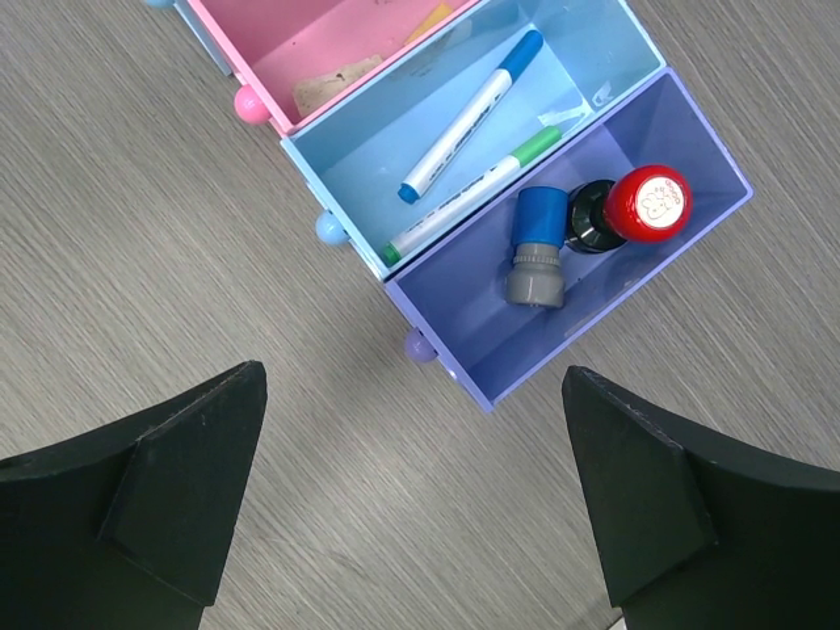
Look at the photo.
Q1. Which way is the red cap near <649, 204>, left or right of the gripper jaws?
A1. Right

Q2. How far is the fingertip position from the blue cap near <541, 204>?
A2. 16.2 centimetres

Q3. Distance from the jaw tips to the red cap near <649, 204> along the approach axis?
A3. 10.5 centimetres

